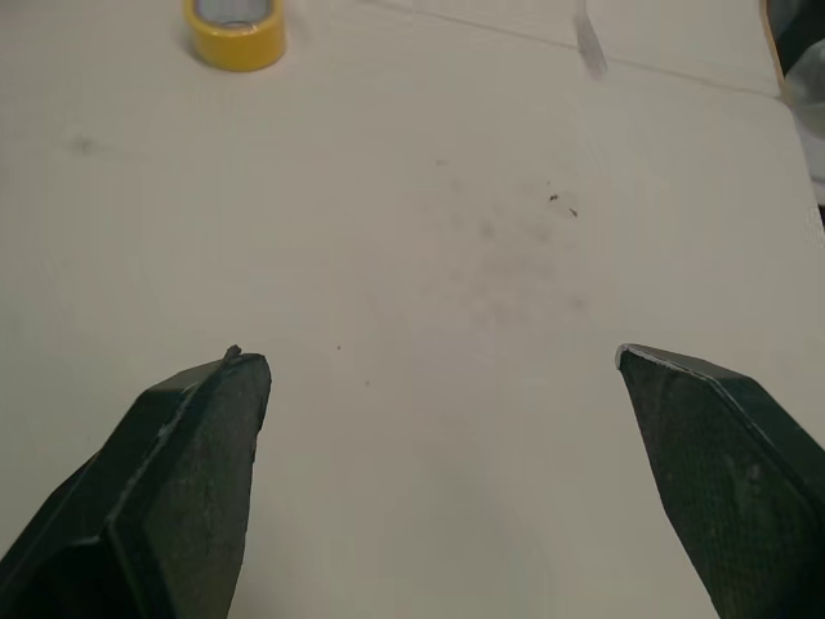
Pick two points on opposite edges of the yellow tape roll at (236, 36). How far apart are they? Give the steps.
Actual span ≈ 4.3 cm
Opposite edges: (192, 36), (285, 36)
Apparent span = 285 - 192 = 93 px
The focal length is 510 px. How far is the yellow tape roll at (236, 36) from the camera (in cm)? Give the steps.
Depth = focal length · actual span / apparent span = 510 · 4.3 / 93 = 23.6 cm
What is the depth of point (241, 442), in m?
0.084
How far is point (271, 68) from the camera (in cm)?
24.8
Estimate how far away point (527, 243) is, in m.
0.223
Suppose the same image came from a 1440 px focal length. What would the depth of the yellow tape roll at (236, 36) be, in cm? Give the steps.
Depth = focal length · actual span / apparent span = 1440 · 4.3 / 93 = 66.6 cm
